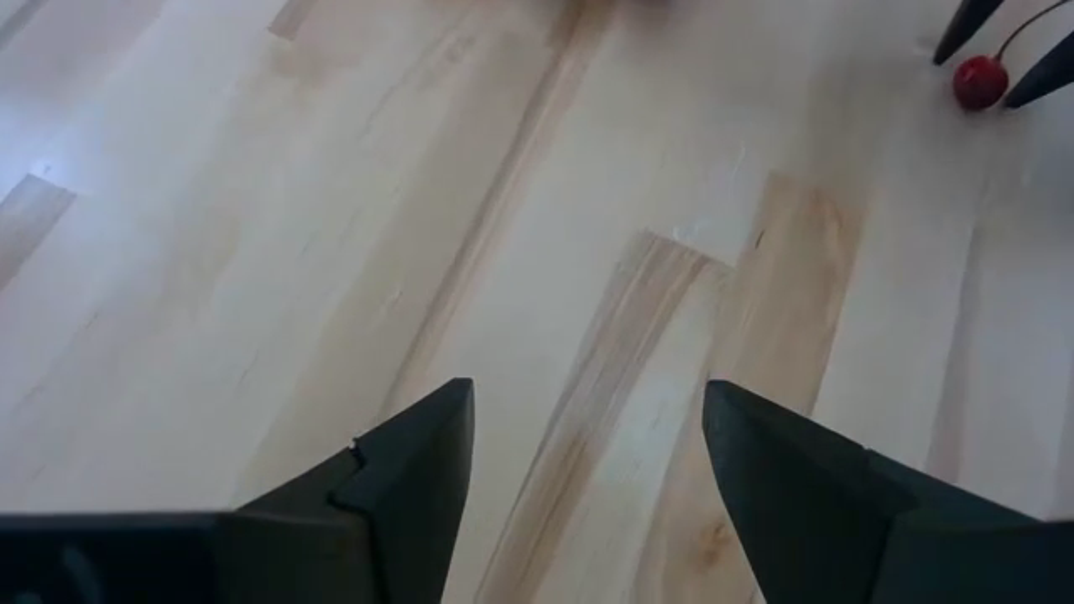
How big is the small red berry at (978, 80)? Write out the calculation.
Actual size: about 2.2 cm
Edge pixels: (968, 59), (991, 104)
Size in pixels = sqrt((991 - 968)^2 + (104 - 59)^2) = 51 px
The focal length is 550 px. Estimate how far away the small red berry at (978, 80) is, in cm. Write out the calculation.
Distance = focal length * actual size / size in pixels = 550 * 2.2 / 51 = 23.7 cm
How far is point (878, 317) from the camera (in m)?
0.210
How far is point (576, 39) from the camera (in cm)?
23.6
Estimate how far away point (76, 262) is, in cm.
19.5
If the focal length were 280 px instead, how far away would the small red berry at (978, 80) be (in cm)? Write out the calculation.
Distance = focal length * actual size / size in pixels = 280 * 2.2 / 51 = 12.1 cm
